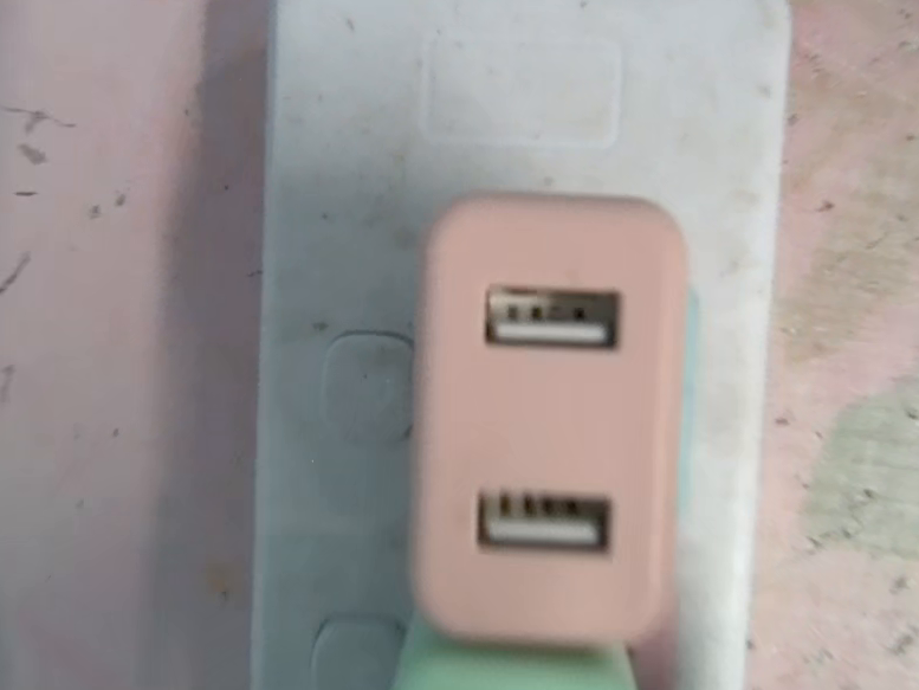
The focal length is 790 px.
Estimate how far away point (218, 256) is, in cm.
15.0
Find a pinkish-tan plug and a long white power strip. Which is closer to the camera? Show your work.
Pinkish-tan plug: pixel (547, 425), depth: about 7.6 cm
Long white power strip: pixel (526, 79), depth: about 11.6 cm
Comparison: 7.6 < 11.6
Answer: pinkish-tan plug
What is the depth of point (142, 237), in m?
0.151
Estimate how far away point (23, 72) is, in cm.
15.0
